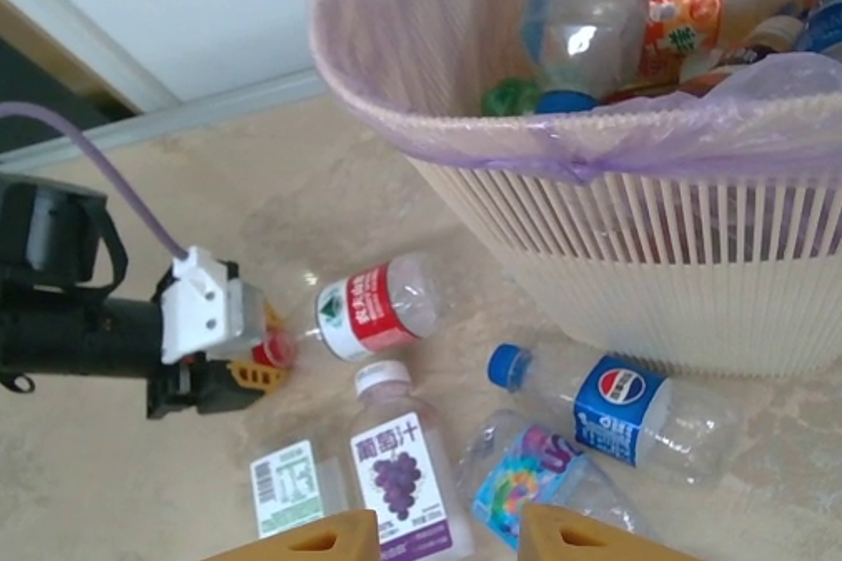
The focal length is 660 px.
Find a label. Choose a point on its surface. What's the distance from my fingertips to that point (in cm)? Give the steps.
Where the fingertips would meet: pixel (450, 537), depth: about 9.4 cm
Label: pixel (391, 461), depth: about 44.2 cm
Forward = object depth - fingertip depth = 44.2 - 9.4 = 34.8 cm
Right of the fingertips: about -3.7 cm
Down from the fingertips: about 7.5 cm
Distance = sqrt(forward^2 + right^2 + down^2) = sqrt(34.8^2 + (-3.7)^2 + 7.5^2) = 35.8 cm
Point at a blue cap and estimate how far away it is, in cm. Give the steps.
Pixel: (506, 370)
Edge pixels: (500, 385), (515, 345)
Size in pixels = sqrt((515 - 500)^2 + (385 - 345)^2) = 43 px
Real size: about 2.9 cm
Depth = focal length * real size / size in pixels = 660 * 2.9 / 43 = 44.5 cm
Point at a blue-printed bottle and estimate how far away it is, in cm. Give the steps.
Pixel: (673, 428)
Edge pixels: (492, 359), (728, 449)
Size in pixels = sqrt((728 - 492)^2 + (449 - 359)^2) = 253 px
Real size: about 15.5 cm
Depth = focal length * real size / size in pixels = 660 * 15.5 / 253 = 40.4 cm
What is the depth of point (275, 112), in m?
0.690
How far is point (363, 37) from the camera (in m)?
0.255
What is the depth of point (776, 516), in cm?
38.2
